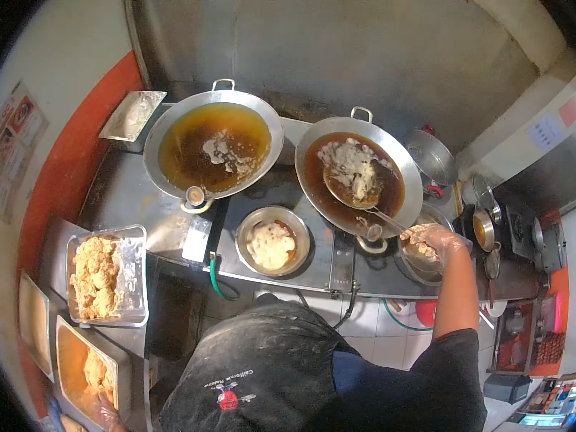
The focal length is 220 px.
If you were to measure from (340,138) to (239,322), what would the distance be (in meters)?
0.703

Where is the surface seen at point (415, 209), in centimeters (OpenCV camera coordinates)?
(43.7, -2.1, 67.1)

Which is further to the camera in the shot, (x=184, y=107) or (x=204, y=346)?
(x=184, y=107)

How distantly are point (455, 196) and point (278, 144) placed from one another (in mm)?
1119

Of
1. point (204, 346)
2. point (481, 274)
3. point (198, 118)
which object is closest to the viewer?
point (204, 346)

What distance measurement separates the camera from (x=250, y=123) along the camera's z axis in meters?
0.743

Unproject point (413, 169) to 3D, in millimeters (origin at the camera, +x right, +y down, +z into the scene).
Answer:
(471, -176, 725)

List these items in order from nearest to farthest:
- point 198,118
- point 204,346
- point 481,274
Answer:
point 204,346 < point 198,118 < point 481,274

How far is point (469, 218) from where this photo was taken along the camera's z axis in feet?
2.773

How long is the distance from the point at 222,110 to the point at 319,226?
1.990 ft

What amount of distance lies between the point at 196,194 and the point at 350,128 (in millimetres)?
612

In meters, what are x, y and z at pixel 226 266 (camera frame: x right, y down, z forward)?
(-0.227, 0.182, 0.770)

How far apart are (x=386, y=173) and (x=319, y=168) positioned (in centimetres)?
26.9

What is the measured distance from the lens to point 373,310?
1.395m

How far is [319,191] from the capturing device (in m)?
0.684

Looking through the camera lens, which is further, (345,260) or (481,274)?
(481,274)

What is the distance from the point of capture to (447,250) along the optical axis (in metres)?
0.401

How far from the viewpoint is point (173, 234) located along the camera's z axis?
77.7cm

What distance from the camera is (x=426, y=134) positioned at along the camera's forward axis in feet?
3.192

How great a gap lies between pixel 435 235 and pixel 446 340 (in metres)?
0.255

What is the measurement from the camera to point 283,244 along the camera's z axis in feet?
2.707

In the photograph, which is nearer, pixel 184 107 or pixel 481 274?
pixel 184 107

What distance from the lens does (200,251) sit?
71.0 cm
